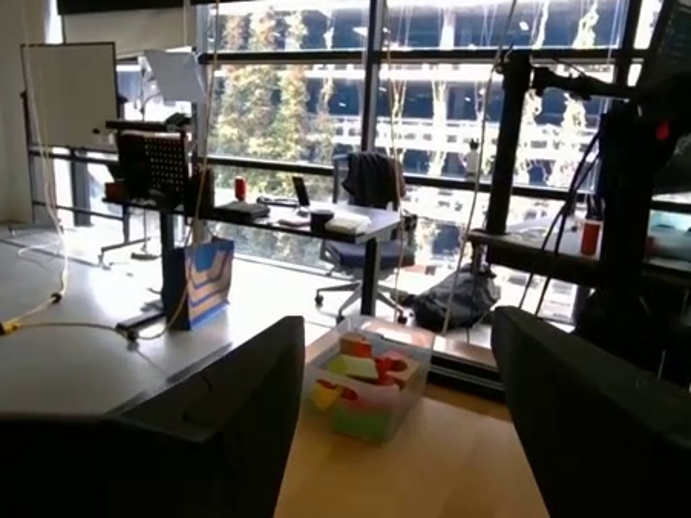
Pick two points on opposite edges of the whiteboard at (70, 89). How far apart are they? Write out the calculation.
Actual size: about 71.5 cm
Edges: (69, 45), (72, 146)
Size in pixels = sqrt((72 - 69)^2 + (146 - 45)^2) = 101 px
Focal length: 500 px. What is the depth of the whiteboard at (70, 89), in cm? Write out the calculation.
Depth = focal length * actual size / size in pixels = 500 * 71.5 / 101 = 354.0 cm
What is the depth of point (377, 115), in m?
3.438
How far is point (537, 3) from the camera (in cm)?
301.3
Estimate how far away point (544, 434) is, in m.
0.083
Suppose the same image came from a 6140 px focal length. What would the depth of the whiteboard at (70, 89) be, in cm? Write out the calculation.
Depth = focal length * actual size / size in pixels = 6140 * 71.5 / 101 = 4346.6 cm
